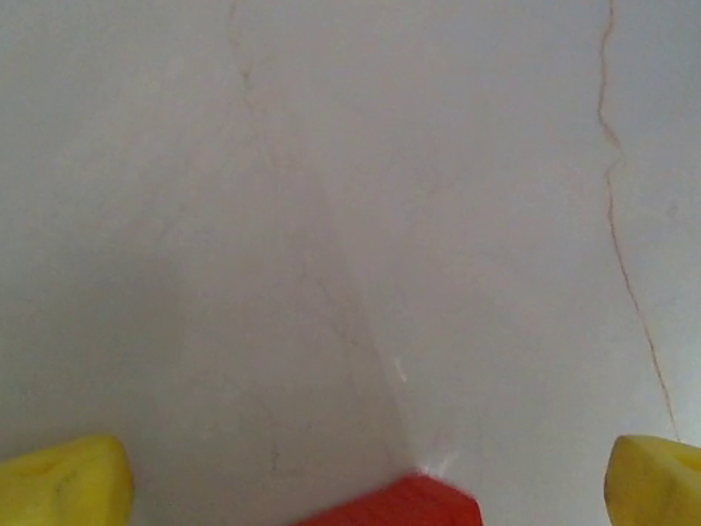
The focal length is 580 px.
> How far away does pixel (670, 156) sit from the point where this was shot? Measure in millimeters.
Close to 154mm.
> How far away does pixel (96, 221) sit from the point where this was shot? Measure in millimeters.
Close to 96mm.
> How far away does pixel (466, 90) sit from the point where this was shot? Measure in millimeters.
Close to 128mm.
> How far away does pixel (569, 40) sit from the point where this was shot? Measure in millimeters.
Close to 142mm.
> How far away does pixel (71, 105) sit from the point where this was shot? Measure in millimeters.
Close to 96mm.
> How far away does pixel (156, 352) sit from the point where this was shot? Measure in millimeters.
Close to 99mm.
